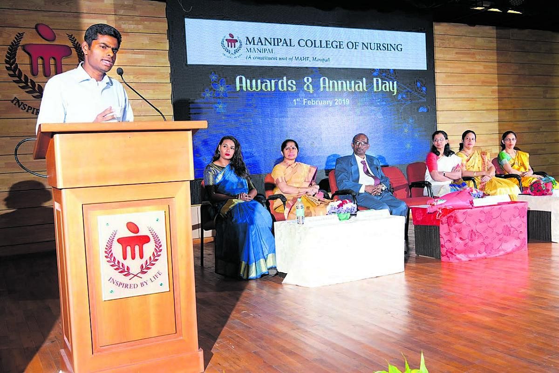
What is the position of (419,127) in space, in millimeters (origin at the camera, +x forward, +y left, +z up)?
(7492, -1841, 784)

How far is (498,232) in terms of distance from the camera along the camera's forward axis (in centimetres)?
473

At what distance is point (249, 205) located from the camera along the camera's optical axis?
184 inches

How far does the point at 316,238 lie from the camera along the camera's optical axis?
154 inches

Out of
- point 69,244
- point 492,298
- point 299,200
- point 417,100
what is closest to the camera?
point 69,244

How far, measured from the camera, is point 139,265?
217cm

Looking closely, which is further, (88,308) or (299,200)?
(299,200)

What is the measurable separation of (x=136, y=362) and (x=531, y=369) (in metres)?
1.56

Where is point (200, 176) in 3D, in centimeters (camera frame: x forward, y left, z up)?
(607, 84, 11)

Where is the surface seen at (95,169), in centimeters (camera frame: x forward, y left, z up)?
(209, 68, 6)

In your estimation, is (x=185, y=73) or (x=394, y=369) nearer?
(x=394, y=369)

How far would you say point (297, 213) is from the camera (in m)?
4.09

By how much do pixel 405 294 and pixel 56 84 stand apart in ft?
7.87

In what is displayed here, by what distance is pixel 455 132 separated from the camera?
7914 mm

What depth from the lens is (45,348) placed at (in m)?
2.88

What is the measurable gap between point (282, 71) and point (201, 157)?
4.83ft

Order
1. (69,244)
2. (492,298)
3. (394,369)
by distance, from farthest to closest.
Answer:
(492,298) → (69,244) → (394,369)

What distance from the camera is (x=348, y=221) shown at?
4.19 m

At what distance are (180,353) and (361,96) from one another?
17.6 ft

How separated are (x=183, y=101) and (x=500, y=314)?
406 centimetres

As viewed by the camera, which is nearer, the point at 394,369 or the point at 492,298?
the point at 394,369

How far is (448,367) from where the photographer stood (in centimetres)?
232

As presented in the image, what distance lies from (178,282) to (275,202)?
9.53 feet
